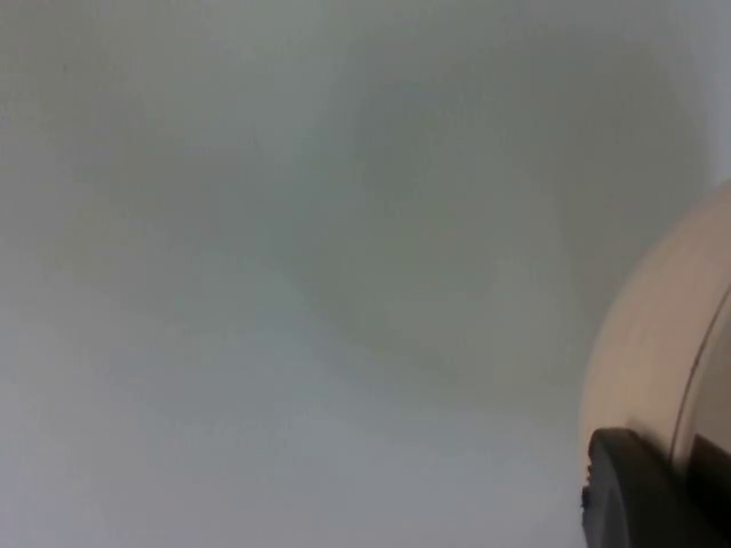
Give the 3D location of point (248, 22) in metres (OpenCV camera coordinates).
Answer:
(-0.035, -0.076, 0.203)

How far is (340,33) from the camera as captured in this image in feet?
0.686

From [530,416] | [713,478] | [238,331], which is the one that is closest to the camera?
[713,478]

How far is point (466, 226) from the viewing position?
0.749 feet

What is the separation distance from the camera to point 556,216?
9.24 inches

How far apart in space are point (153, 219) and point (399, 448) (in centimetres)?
10.9

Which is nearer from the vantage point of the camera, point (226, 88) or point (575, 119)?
point (226, 88)

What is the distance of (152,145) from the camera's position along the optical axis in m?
0.203

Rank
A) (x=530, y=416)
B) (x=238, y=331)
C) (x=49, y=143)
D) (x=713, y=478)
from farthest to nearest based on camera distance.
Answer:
(x=530, y=416), (x=238, y=331), (x=49, y=143), (x=713, y=478)

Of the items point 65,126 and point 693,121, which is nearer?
point 65,126

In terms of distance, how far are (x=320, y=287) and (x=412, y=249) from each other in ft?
0.106

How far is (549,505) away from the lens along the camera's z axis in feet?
0.832

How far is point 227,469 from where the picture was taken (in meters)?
0.224

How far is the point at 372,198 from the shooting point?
22.0cm

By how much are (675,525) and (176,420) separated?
0.164m

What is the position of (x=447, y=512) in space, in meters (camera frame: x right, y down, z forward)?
(0.027, 0.078, 0.245)

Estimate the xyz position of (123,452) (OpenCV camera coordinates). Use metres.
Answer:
(-0.075, 0.051, 0.216)

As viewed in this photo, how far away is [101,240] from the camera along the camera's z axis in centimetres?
20.4

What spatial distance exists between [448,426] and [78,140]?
0.146 meters

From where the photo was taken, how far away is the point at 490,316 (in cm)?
23.6

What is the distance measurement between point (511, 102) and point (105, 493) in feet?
0.577

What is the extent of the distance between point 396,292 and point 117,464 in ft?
0.332

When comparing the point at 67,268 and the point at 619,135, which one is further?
the point at 619,135
